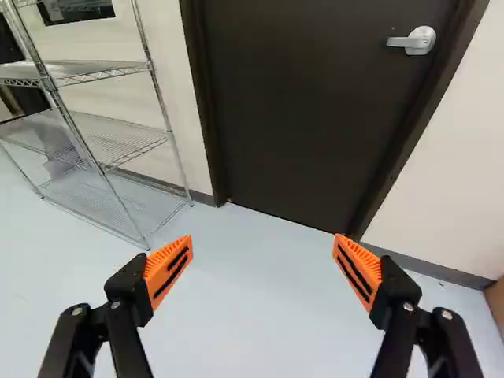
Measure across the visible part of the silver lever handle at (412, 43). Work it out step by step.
Real span ≈ 7.3 cm
Opposite edges: (409, 34), (417, 55)
Span in pixels = √((417 - 409)² + (55 - 34)²) = 22 px
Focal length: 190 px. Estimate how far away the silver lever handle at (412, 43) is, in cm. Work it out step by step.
Distance from the camera = focal length · real span / span in pixels = 190 · 7.3 / 22 = 63.0 cm
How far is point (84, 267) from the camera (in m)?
1.014
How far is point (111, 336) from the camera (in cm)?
8.7
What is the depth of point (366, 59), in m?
0.683
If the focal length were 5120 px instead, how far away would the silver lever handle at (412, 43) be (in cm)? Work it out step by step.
Distance from the camera = focal length · real span / span in pixels = 5120 · 7.3 / 22 = 1698.9 cm
